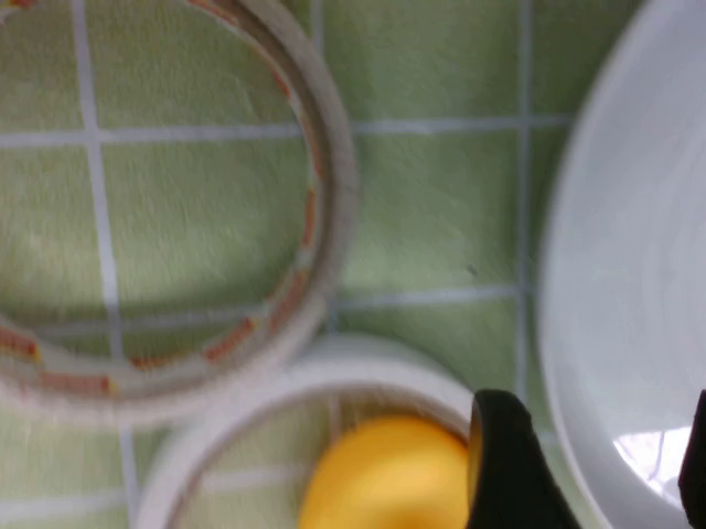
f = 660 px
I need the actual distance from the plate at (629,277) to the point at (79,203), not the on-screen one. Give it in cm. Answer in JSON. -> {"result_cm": 13.8}
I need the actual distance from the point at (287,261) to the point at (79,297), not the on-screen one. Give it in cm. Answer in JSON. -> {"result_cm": 4.6}
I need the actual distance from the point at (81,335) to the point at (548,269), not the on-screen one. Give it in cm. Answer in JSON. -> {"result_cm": 11.4}
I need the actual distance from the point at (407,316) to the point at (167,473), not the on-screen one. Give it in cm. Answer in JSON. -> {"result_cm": 6.6}
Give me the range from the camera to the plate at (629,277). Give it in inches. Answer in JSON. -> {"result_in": 7.0}
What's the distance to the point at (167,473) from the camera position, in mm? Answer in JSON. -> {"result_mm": 145}
